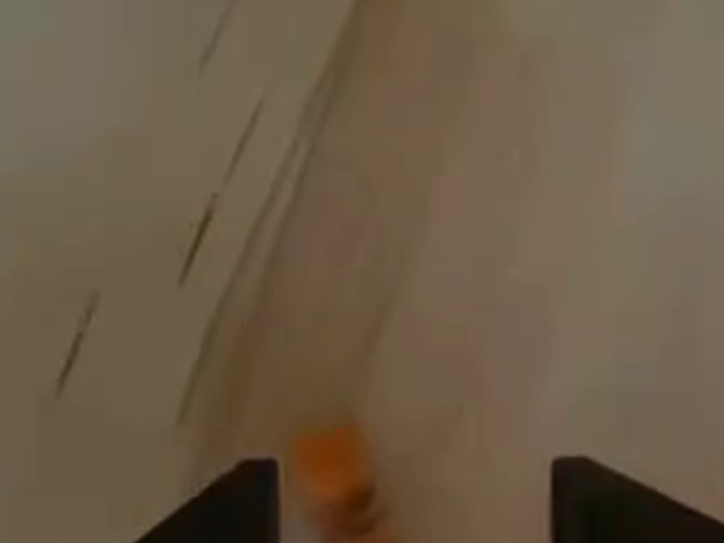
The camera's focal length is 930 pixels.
### Measure how far point 443,196 and point 53,282 are from each other. Report lengths in millimetres. Answer in JSON.
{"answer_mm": 56}

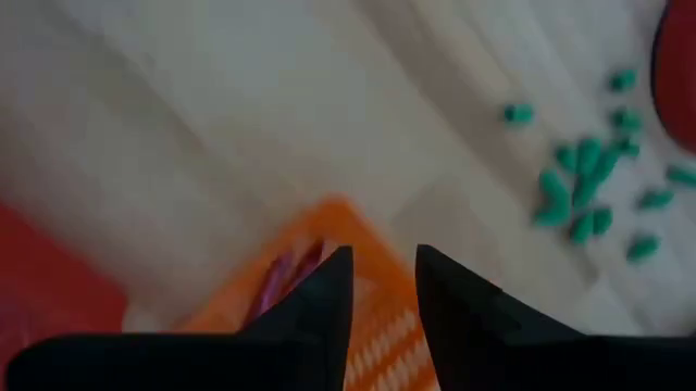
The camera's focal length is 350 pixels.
### Measure how far point 455,114 and point 429,194 are from each other. Report lengths in millimetres. Answer in JSON.
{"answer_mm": 51}

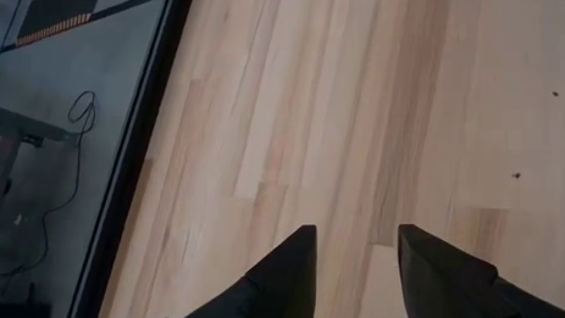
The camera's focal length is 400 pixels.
### Measure how far point 104,113 and point 553,141 are from each other. Report lengths in millimetres. Answer in JSON.
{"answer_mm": 2620}

